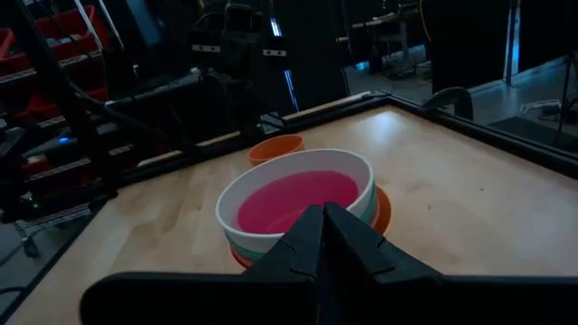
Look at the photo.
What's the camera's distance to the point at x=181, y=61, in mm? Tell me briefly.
The estimated depth of the point at x=181, y=61 from the camera is 1329 mm.
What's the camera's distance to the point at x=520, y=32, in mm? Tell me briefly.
The estimated depth of the point at x=520, y=32 from the camera is 2841 mm.
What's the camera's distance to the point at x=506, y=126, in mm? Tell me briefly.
The estimated depth of the point at x=506, y=126 from the camera is 1447 mm.
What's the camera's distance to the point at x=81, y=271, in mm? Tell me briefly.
The estimated depth of the point at x=81, y=271 from the camera is 435 mm.
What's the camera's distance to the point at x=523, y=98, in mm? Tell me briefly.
The estimated depth of the point at x=523, y=98 from the camera is 2524 mm.
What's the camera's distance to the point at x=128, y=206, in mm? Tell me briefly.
The estimated depth of the point at x=128, y=206 from the camera is 608 mm.
